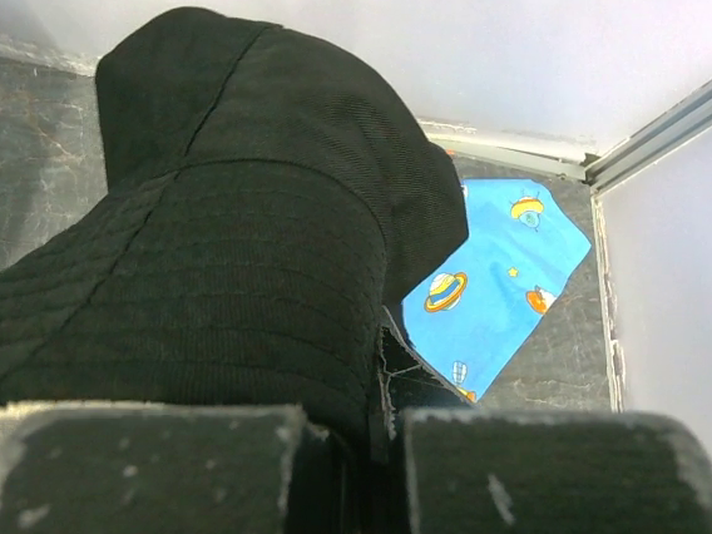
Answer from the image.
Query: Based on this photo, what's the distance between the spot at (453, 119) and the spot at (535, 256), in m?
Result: 0.191 m.
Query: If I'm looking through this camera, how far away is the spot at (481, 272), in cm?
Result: 54.0 cm.
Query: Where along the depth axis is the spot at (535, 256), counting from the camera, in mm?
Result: 570 mm.
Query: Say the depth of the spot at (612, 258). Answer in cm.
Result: 63.1 cm.
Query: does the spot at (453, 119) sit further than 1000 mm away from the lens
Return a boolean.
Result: False
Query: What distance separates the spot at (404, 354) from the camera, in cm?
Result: 10.4 cm.
